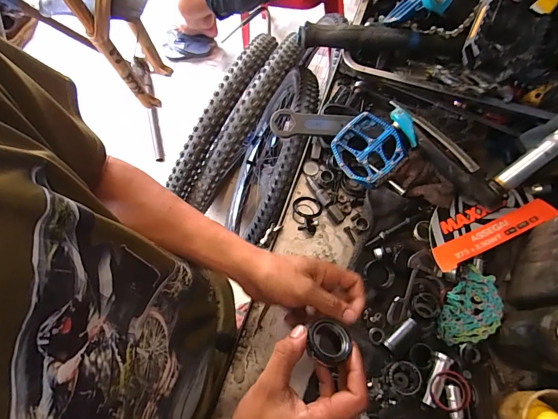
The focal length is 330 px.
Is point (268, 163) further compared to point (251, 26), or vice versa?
point (251, 26)

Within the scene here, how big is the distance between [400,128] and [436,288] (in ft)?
0.83

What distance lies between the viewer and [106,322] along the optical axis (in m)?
0.26

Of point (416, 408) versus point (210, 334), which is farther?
point (416, 408)

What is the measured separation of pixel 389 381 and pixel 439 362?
0.07 m

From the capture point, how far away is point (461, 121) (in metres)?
0.57

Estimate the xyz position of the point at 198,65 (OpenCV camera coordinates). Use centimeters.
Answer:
(-42.8, -76.6, 178.2)

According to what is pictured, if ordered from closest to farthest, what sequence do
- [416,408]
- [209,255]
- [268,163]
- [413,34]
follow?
1. [209,255]
2. [416,408]
3. [413,34]
4. [268,163]

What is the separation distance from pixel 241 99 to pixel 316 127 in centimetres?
35.5

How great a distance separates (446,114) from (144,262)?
52.9 centimetres

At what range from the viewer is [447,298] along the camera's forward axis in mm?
503

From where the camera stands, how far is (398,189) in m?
0.55

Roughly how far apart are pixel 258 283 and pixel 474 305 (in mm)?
335

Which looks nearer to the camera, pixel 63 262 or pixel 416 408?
pixel 63 262

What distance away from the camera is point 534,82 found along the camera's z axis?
518mm

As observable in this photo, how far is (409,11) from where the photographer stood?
0.53m

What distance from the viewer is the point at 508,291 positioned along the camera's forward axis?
490 millimetres

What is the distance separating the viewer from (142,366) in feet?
0.95

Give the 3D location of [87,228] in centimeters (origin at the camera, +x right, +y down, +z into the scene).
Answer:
(-13.7, 1.4, 23.8)

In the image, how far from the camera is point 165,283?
331 mm

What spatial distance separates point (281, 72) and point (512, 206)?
1.976ft

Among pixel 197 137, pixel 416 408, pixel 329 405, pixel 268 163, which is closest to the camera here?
pixel 329 405

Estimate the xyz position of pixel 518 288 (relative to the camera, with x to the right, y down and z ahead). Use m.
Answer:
(0.339, 0.112, 0.472)
